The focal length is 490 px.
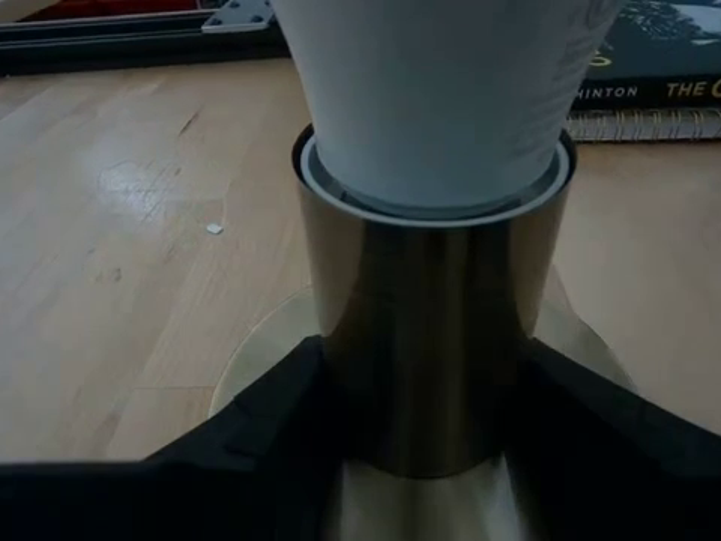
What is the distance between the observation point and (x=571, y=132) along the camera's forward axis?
0.219 m

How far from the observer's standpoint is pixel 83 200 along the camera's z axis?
0.217m

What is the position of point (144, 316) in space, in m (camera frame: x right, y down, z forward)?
(-0.068, 0.015, 0.156)

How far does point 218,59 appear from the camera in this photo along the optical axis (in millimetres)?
349

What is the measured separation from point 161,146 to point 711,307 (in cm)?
24.7

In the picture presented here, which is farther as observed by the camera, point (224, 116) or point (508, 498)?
point (224, 116)

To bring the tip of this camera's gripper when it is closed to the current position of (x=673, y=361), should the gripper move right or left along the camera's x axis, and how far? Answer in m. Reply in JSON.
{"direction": "right", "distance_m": 0.069}

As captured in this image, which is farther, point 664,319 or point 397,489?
point 664,319

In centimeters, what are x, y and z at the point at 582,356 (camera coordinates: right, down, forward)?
(5.1, 2.0, 11.0)

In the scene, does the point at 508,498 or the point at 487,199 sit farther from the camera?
the point at 508,498

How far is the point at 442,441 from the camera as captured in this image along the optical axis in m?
0.085

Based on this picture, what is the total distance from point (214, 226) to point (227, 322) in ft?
0.183

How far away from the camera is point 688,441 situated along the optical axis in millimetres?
61

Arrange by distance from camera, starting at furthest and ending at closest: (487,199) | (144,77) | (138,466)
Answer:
(144,77)
(487,199)
(138,466)

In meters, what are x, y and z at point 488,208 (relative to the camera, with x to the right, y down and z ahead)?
(0.016, -0.008, 0.060)

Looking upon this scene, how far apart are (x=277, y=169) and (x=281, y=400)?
167 mm

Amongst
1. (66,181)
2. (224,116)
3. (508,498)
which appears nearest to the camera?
(508,498)

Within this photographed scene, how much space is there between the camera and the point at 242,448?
0.198 ft

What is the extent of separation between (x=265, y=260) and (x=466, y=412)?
10.8 cm

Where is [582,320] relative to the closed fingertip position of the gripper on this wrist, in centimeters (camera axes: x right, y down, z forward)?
(4.7, -0.6, 2.2)

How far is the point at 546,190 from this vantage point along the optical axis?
6.1 centimetres

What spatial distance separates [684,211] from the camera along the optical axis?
0.576ft

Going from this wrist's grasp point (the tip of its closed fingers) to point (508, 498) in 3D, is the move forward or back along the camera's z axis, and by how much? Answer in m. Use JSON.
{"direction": "back", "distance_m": 0.019}

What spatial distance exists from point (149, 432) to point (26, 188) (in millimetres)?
168

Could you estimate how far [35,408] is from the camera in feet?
0.434

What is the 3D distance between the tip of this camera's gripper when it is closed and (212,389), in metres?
0.059

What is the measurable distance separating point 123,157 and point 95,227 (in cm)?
6.4
